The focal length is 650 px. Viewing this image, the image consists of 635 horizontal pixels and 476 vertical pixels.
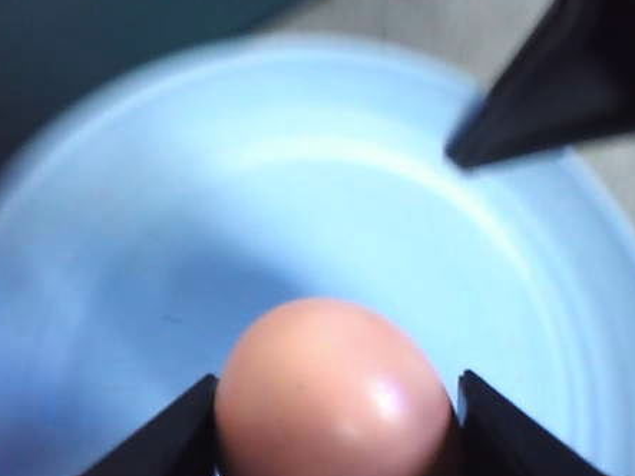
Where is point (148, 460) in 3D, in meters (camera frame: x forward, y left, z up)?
(0.093, 0.024, -0.031)

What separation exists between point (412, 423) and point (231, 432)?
30 millimetres

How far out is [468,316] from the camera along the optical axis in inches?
8.80

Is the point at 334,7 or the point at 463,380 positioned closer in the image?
the point at 463,380

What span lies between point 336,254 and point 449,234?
0.04 meters

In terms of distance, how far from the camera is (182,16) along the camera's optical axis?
0.34 metres

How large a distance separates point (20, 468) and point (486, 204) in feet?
0.55

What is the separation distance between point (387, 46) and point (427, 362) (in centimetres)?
27.7

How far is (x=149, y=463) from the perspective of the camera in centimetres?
9.2

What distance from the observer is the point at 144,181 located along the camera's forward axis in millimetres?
201

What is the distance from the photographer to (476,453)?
4.27 inches

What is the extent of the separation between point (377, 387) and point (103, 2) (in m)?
0.29

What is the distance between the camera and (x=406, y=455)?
4.08 inches

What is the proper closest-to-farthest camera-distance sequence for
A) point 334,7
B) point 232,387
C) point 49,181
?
point 232,387
point 49,181
point 334,7

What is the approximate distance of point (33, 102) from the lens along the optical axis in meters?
0.30

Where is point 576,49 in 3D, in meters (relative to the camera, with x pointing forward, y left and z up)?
(0.189, -0.077, 0.056)

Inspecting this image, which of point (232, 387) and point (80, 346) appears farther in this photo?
point (80, 346)

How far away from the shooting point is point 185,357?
202mm

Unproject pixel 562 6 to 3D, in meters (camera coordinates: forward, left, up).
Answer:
(0.190, -0.073, 0.069)

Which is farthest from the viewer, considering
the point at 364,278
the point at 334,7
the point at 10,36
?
the point at 334,7

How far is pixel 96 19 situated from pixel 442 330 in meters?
0.23

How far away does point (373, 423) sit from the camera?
0.10 metres

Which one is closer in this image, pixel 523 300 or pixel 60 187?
pixel 60 187
